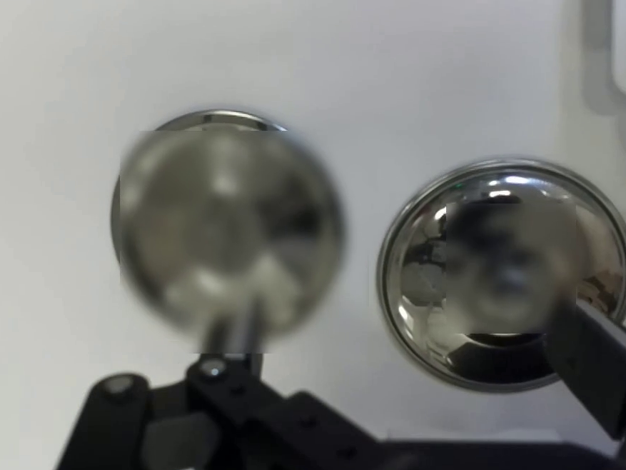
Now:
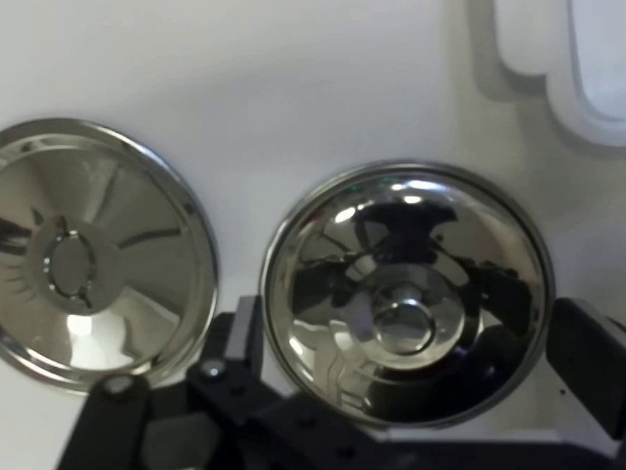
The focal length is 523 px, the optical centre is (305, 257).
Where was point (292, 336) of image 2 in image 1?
[401, 304]
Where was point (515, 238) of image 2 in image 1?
[605, 230]
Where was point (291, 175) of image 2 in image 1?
[416, 168]
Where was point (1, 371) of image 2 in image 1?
[148, 322]
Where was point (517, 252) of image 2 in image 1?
[605, 242]
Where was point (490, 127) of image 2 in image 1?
[592, 135]
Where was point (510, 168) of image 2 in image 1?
[606, 170]
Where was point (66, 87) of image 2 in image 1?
[234, 87]
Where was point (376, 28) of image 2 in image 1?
[502, 49]
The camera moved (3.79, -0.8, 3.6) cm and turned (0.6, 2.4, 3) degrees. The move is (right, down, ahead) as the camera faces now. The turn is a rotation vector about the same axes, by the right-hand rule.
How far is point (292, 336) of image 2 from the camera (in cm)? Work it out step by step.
In image 1: (401, 304)
Lens distortion: small
Without the rotation = (401, 304) rotated by (-0.6, -2.4, -3) degrees = (381, 305)
Disparity in x = 381 - 292 = 89 px
Pixels from centre = 381 - 305 = 76 px
Depth = (focal length × move right - pixels from centre × move ahead) / disparity = (523 × 3.79 - 76 × 3.6) / 89 = (1982.17 - 273.6) / 89 = 1708.57 / 89 = 19.2 cm
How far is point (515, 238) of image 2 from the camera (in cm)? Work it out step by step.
In image 1: (605, 230)
Lens distortion: small
Without the rotation = (605, 230) rotated by (-0.6, -2.4, -3) degrees = (575, 221)
Disparity in x = 575 - 515 = 60 px
Pixels from centre = 575 - 305 = 270 px
Depth = (focal length × move right - pixels from centre × move ahead) / disparity = (523 × 3.79 - 270 × 3.6) / 60 = (1982.17 - 972) / 60 = 1010.17 / 60 = 16.8 cm
